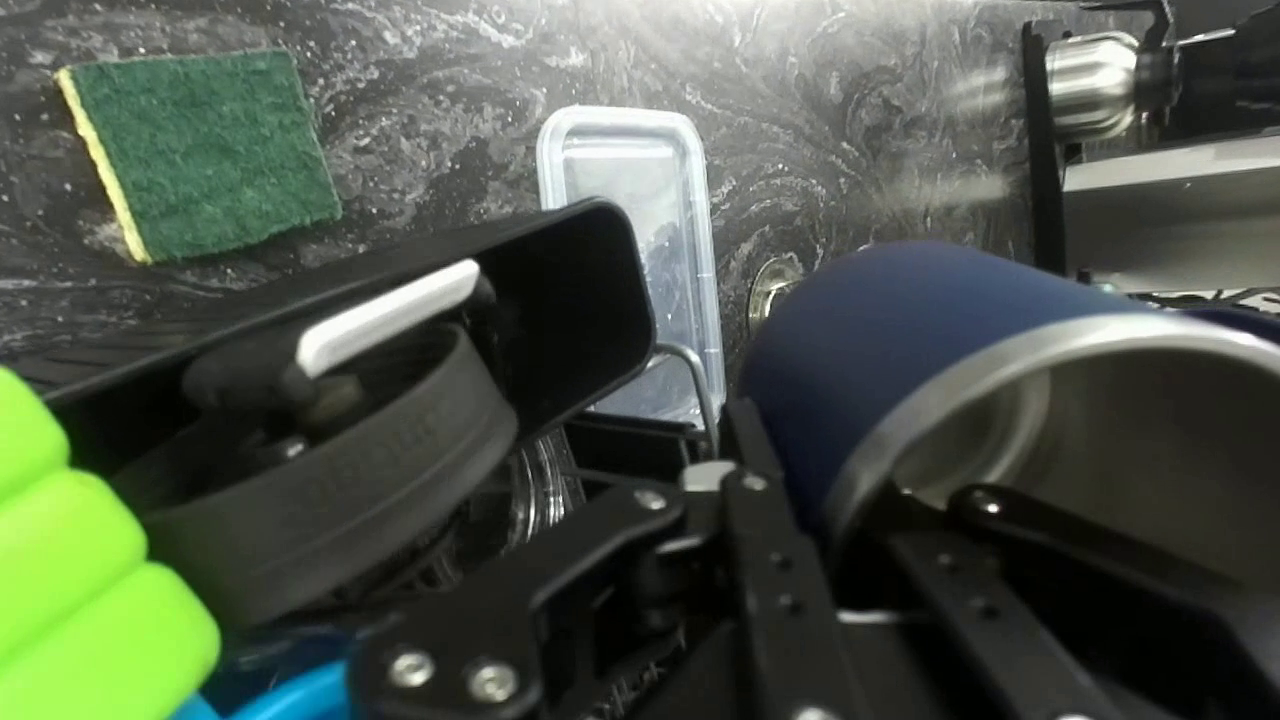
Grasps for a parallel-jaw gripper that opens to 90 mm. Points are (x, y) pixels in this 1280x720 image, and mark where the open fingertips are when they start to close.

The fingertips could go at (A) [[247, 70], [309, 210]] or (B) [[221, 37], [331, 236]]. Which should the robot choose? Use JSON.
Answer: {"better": "B", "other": "too_narrow"}

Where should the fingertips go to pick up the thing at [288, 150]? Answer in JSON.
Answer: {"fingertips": [[201, 38], [256, 263]]}

